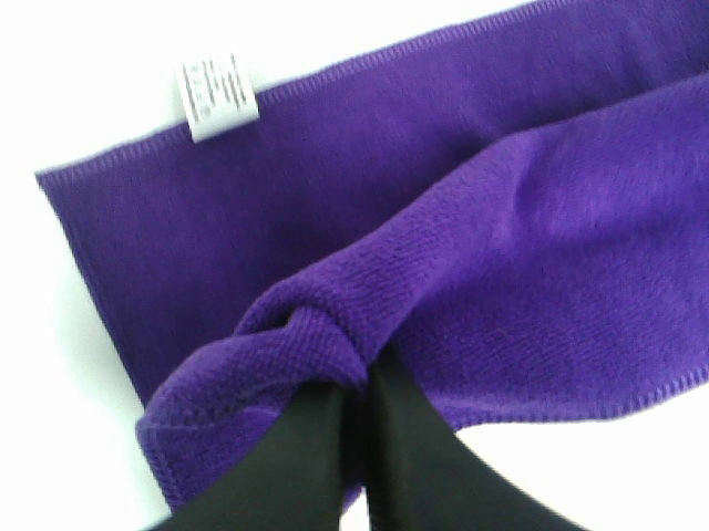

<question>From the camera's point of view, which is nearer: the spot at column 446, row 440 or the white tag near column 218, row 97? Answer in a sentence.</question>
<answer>For the spot at column 446, row 440 versus the white tag near column 218, row 97, closer to the camera is the spot at column 446, row 440.</answer>
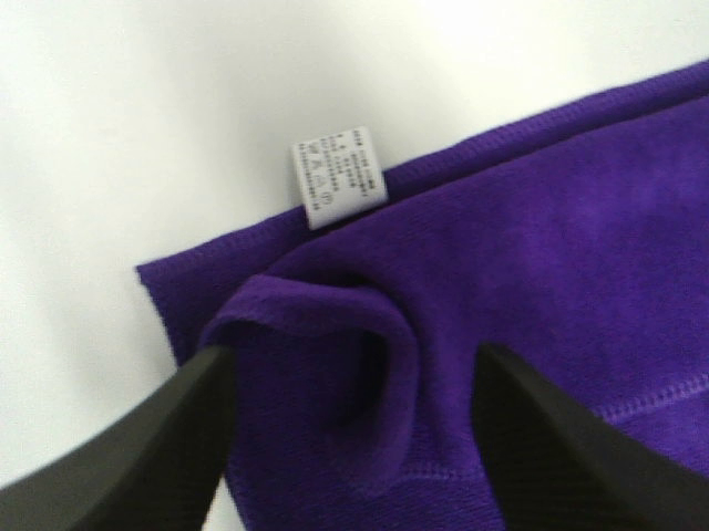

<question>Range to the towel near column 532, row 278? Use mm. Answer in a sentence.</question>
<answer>The z-distance from the camera to the towel near column 532, row 278 is 172 mm.</answer>
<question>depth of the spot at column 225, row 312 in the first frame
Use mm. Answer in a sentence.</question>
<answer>Looking through the camera, the spot at column 225, row 312 in the first frame is about 197 mm away.</answer>
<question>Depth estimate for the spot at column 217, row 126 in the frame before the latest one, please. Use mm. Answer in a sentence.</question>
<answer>Measured from the camera, the spot at column 217, row 126 in the frame before the latest one is 199 mm away.</answer>
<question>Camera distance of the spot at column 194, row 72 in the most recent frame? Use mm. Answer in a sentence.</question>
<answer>The camera's distance to the spot at column 194, row 72 in the most recent frame comes out to 174 mm.</answer>
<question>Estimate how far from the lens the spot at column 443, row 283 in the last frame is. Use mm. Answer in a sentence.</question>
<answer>The spot at column 443, row 283 in the last frame lies at roughly 162 mm from the camera.</answer>
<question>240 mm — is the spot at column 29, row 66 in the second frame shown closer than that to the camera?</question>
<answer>yes</answer>
